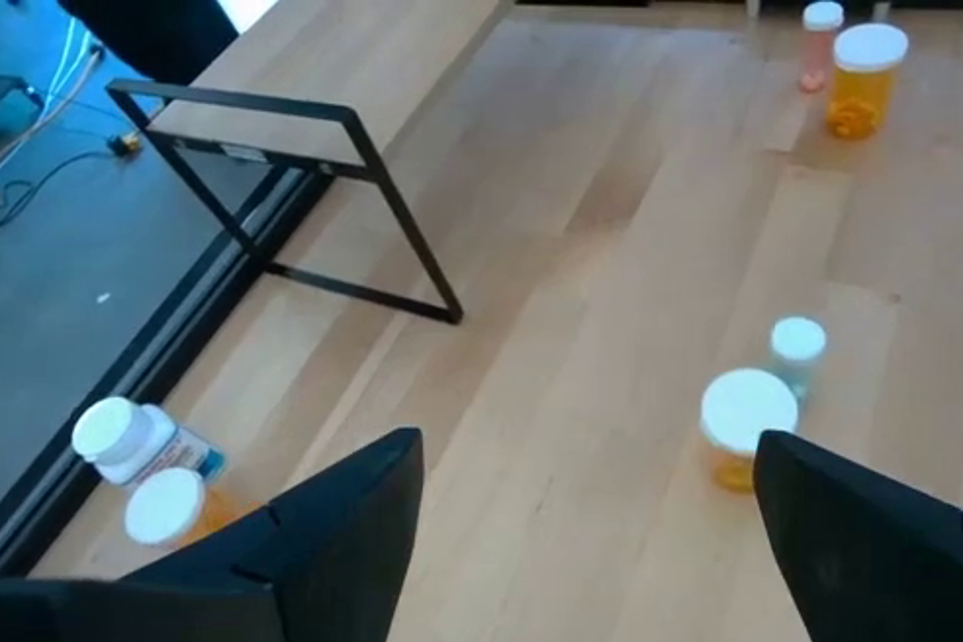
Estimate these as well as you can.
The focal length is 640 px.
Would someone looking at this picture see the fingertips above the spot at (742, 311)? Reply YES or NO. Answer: NO
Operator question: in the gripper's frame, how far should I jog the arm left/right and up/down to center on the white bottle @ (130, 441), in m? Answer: left 0.252, down 0.121
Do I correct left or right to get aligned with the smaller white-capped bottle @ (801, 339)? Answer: right
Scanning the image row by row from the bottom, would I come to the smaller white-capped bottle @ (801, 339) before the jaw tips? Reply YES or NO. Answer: NO
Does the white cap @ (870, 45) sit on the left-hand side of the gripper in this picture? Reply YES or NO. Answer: NO
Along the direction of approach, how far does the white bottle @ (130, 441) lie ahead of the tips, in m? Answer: 0.241
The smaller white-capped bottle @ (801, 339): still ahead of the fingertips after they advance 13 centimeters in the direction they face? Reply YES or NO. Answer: YES
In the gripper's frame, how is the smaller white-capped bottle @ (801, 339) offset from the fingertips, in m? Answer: right 0.130, down 0.047, forward 0.215
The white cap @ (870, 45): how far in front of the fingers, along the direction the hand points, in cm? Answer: 37.7
